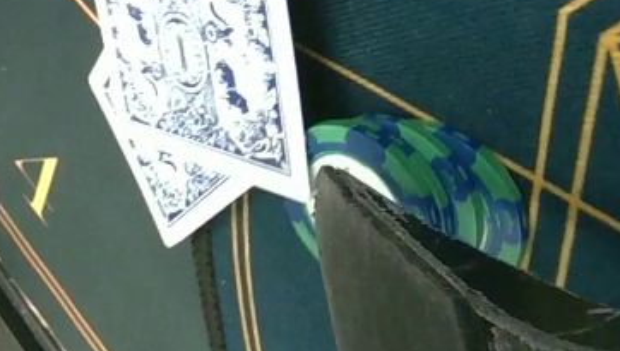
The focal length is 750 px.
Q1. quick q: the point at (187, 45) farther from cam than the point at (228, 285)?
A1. No

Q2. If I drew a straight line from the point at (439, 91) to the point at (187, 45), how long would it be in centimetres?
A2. 6.7 centimetres

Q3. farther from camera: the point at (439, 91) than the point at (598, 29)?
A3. Yes

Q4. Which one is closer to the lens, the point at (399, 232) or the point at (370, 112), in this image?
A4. The point at (399, 232)

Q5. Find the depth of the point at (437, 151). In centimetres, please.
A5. 15.7 centimetres

